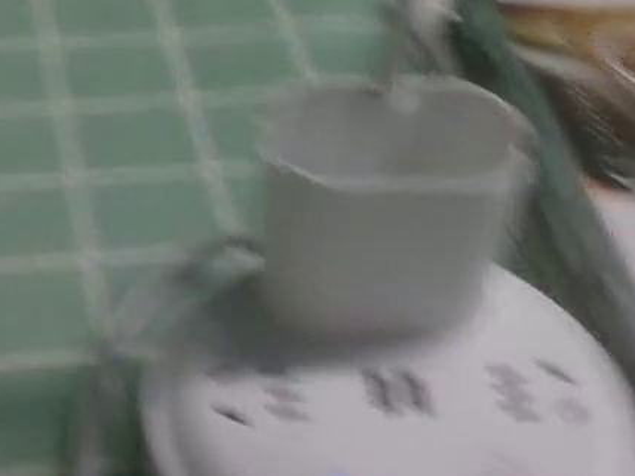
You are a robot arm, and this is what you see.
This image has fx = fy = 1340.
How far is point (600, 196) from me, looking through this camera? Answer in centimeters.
41.8 cm.
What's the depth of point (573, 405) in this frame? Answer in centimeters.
36.8 cm.
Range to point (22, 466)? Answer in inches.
14.6 in.
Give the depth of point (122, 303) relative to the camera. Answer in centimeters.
41.8 cm.
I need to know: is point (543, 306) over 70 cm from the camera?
Nope.
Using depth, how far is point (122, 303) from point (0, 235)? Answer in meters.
0.050 m.
